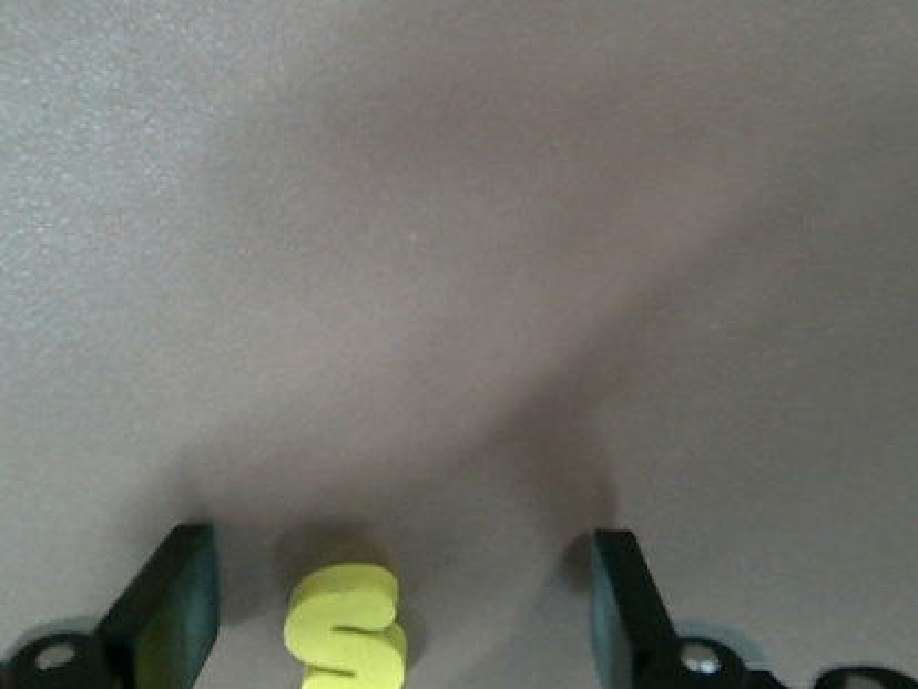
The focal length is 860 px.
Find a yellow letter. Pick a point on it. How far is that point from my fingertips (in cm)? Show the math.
Where the fingertips would meet: pixel (410, 566), depth ≈ 16.4 cm
Yellow letter: pixel (340, 628), depth ≈ 14.4 cm
Forward = object depth - fingertip depth = 14.4 - 16.4 = -2.0 cm
Right of the fingertips ≈ -1.1 cm
Down from the fingertips ≈ 0.3 cm
Distance = √(forward² + right² + down²) = √((-2.0)² + (-1.1)² + 0.3²) = 2.3 cm
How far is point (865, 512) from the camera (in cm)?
15.2
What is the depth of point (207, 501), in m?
0.150
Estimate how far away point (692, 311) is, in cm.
14.5
